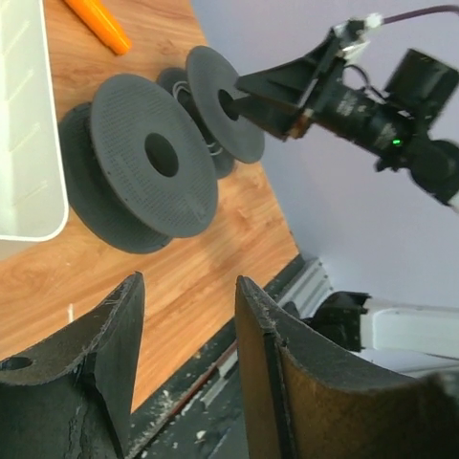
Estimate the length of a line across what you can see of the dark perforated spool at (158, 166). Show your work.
Real size ≈ 19.2 cm
Edge pixels: (113, 76), (193, 235)
Size in the image = sqrt((193 - 113)^2 + (235 - 76)^2) = 178 px
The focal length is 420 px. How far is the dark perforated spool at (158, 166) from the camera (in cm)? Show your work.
Distance from the camera = focal length * real size / size in the image = 420 * 19.2 / 178 = 45.3 cm
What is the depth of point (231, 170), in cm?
71.5
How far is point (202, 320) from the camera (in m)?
0.537
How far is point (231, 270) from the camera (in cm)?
62.6
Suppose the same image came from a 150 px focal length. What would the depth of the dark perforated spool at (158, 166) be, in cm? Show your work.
Distance from the camera = focal length * real size / size in the image = 150 * 19.2 / 178 = 16.2 cm
